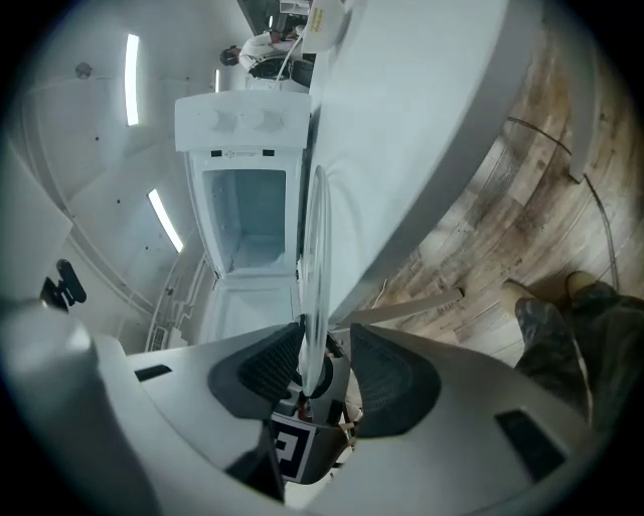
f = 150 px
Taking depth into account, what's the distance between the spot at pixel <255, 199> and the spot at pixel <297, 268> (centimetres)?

Just about 31.0 cm.

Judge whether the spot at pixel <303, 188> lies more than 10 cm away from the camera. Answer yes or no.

yes

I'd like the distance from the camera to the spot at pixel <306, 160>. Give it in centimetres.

Maybe 30.5 cm.

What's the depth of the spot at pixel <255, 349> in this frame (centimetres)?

Roughly 6.7 cm from the viewpoint.

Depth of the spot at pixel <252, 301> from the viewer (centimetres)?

The depth is 36.5 cm.

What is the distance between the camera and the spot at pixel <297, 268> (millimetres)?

Roughly 470 mm.

